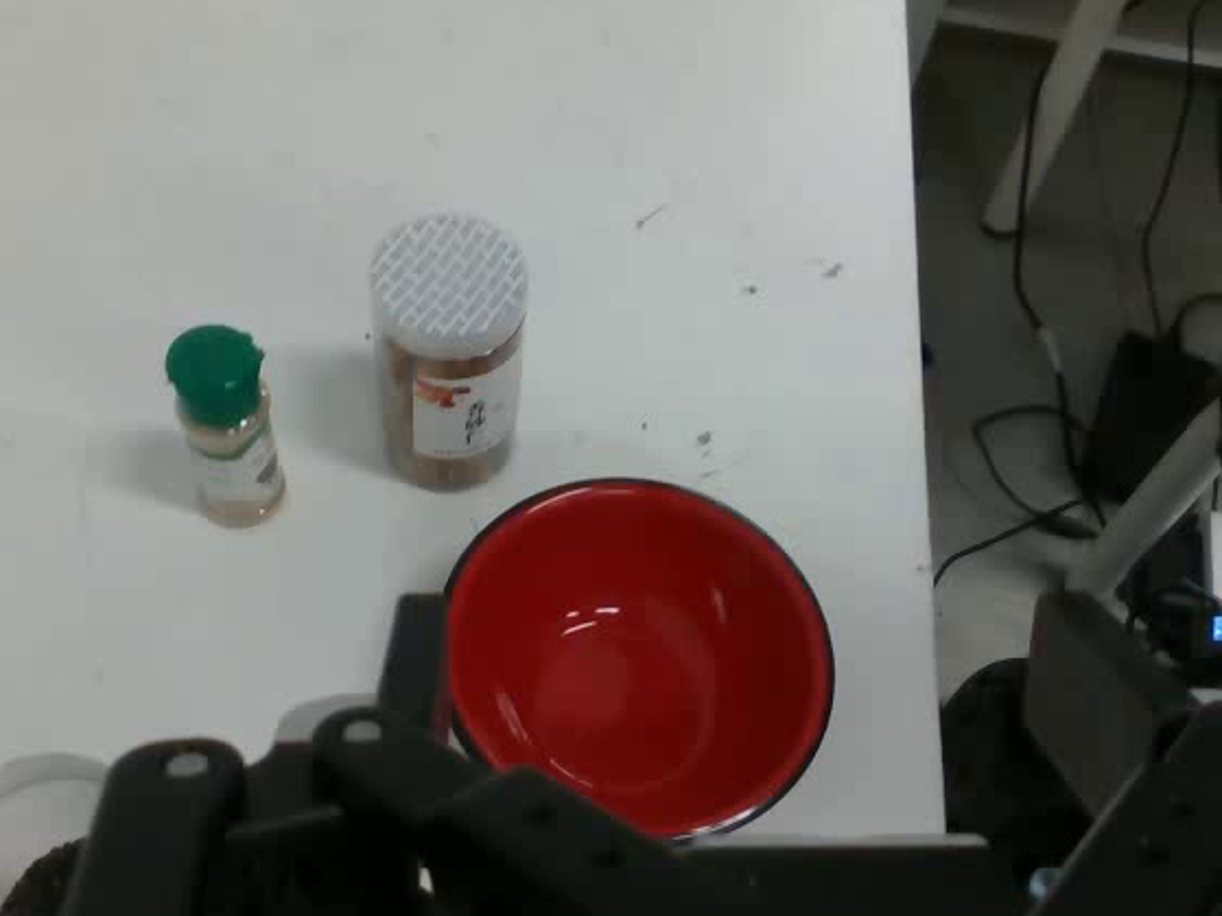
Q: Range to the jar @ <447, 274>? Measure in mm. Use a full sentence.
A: The jar @ <447, 274> is at a depth of 524 mm.
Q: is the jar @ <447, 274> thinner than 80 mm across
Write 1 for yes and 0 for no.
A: 1
